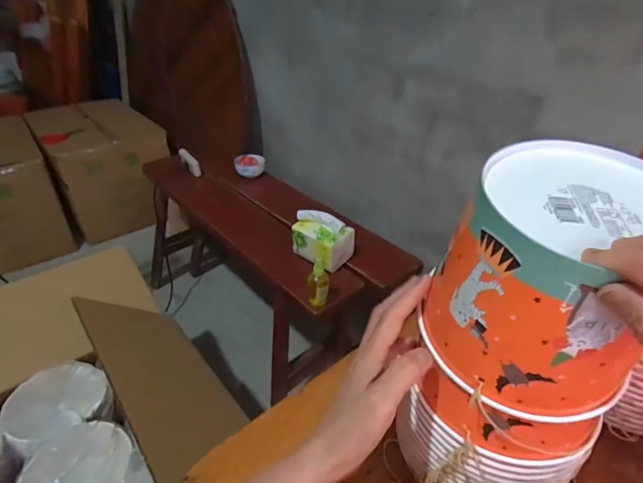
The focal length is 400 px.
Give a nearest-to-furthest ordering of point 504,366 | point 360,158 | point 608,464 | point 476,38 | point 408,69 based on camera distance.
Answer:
point 504,366
point 608,464
point 476,38
point 408,69
point 360,158

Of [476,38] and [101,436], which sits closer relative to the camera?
[101,436]

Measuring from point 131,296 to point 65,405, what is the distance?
35.6cm

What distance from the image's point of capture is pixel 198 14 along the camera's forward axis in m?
1.653

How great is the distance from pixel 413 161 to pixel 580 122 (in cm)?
42.7

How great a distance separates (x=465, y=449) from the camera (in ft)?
1.036

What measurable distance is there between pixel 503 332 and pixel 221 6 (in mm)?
1834

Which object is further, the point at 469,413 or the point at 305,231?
the point at 305,231

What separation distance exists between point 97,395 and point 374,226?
864 millimetres

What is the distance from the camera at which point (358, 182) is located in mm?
1316

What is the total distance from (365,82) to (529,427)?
1069mm

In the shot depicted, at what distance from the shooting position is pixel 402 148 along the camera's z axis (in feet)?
3.718

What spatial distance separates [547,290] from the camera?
0.224m

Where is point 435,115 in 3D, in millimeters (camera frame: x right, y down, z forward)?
(287, -318, 1010)

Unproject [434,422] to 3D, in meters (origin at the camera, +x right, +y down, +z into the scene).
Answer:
(0.095, 0.153, 0.338)

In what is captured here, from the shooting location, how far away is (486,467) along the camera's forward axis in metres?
0.314

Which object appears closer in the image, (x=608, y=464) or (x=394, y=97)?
(x=608, y=464)

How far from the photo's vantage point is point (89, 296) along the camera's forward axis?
979 millimetres

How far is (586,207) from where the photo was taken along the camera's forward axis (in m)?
0.254

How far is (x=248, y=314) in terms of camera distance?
135.4 cm

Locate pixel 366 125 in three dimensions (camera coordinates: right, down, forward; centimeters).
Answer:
(13.9, -35.6, 122.4)

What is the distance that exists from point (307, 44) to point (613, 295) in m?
1.319

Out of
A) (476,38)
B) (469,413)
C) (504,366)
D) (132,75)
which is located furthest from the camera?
(132,75)
